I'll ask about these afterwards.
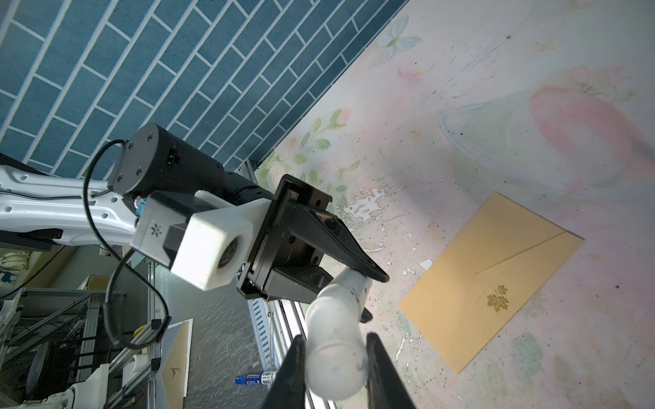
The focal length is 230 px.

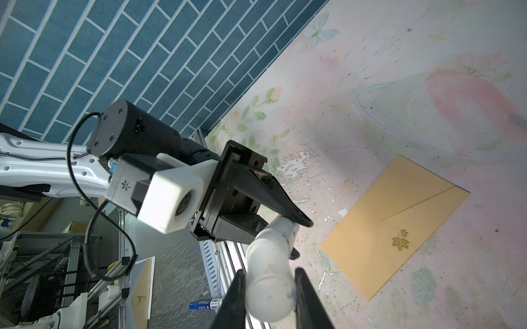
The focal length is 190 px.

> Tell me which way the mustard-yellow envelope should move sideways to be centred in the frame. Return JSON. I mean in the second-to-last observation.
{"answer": "left"}
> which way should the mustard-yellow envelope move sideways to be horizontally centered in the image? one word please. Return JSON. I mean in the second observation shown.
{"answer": "left"}
